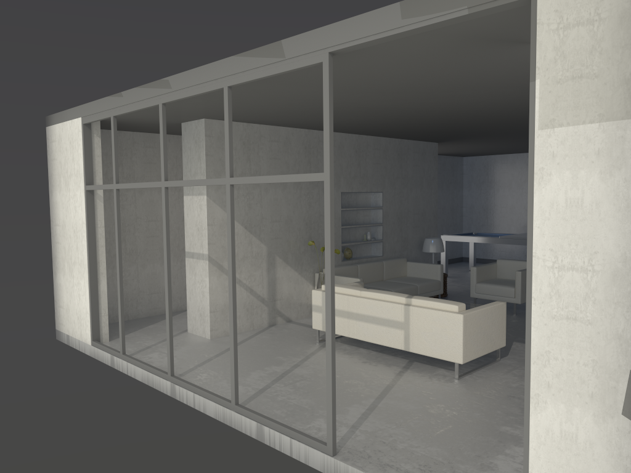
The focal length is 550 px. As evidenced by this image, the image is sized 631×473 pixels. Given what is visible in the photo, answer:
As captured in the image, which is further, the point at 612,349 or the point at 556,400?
the point at 556,400

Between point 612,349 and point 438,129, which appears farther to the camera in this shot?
point 438,129

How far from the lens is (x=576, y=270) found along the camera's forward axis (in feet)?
7.48

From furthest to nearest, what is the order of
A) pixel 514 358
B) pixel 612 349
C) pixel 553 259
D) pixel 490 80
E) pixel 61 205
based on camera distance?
pixel 61 205 > pixel 514 358 > pixel 490 80 > pixel 553 259 > pixel 612 349

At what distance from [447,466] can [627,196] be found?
1965mm

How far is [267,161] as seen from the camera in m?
6.73

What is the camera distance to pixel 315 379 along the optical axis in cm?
485

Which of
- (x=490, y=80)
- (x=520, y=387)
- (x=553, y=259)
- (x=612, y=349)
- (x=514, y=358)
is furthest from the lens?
(x=514, y=358)

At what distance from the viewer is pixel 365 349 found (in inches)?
227

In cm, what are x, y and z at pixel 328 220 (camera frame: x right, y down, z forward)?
(8, -10, 331)

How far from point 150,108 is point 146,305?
3149 mm

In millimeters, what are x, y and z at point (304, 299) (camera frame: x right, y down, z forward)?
(-152, 832, 7271)

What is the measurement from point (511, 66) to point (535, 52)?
1.52 meters

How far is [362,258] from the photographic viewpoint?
8.05m

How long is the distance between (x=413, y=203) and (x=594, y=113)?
6.71m

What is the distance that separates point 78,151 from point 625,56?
543 centimetres

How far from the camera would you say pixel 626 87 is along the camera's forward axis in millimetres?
2104

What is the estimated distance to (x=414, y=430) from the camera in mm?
3785

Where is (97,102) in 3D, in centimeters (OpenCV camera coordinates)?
(-221, -136, 555)

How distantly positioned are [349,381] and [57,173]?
14.0 feet

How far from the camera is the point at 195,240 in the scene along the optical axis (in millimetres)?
6357

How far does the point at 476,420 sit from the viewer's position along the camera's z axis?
393cm

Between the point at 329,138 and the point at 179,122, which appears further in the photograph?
the point at 179,122
